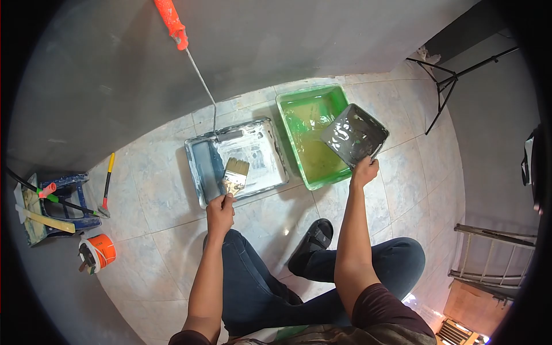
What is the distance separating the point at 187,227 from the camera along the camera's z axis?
672 millimetres

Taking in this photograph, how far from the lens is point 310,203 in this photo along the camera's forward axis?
0.74m

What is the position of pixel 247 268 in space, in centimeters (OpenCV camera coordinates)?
(-9.3, 31.9, 50.1)

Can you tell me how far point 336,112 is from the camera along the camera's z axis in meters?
0.73

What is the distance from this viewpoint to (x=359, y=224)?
1.379 ft

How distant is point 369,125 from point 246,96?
1.736ft

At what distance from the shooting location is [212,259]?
15.13 inches

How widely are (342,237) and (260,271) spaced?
31.9cm

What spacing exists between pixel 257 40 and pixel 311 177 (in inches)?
21.83

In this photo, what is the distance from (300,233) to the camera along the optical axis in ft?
2.38

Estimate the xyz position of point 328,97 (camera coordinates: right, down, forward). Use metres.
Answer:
(0.247, -0.341, 0.760)

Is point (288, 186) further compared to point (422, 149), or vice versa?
point (422, 149)

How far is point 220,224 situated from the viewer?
428mm

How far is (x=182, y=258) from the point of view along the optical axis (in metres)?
0.66

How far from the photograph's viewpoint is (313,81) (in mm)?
765

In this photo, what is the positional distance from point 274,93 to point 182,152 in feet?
1.58

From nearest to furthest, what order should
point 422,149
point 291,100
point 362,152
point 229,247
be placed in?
point 229,247, point 362,152, point 291,100, point 422,149

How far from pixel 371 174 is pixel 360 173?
42 millimetres

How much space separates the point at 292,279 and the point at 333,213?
366mm

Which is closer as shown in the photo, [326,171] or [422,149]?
[326,171]

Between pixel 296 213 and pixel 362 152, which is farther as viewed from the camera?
pixel 296 213

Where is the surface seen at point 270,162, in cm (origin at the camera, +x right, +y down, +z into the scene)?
(-2.2, -2.7, 68.8)

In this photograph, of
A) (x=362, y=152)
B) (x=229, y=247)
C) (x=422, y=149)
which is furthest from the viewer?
(x=422, y=149)
